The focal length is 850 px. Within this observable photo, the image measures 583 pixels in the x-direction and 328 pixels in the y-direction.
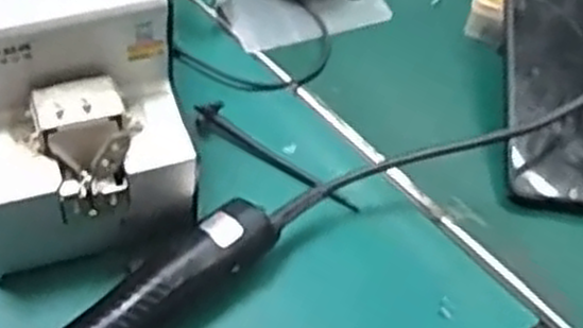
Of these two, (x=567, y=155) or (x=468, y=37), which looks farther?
(x=468, y=37)

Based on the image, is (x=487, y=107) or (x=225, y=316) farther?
(x=487, y=107)

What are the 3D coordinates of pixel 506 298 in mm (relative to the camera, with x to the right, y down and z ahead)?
(124, 79, 510)

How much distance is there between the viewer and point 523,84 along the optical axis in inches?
22.60

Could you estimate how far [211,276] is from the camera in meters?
0.473

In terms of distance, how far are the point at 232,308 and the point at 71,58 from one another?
171mm

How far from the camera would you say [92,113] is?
429 millimetres

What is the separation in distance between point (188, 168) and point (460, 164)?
19.4 centimetres

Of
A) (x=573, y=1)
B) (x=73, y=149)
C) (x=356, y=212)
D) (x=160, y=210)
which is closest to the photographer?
(x=73, y=149)

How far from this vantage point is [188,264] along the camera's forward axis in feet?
1.526

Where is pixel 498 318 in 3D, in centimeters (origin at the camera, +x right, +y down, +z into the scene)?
(11.8, 8.9, 50.1)

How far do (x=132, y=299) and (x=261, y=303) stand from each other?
8.3 centimetres

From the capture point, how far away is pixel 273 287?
503mm

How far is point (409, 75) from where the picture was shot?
619 mm

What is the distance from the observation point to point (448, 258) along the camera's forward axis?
1.729 feet

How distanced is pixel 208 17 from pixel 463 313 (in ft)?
0.906

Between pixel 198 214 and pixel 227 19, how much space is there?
18.5cm

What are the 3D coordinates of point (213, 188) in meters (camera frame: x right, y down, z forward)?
(-0.049, 0.015, 0.526)

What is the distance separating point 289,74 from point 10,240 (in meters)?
0.238

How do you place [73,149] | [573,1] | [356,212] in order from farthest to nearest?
1. [573,1]
2. [356,212]
3. [73,149]

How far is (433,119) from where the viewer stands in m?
0.602

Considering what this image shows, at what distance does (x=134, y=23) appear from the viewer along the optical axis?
17.00 inches

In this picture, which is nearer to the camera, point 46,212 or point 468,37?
point 46,212
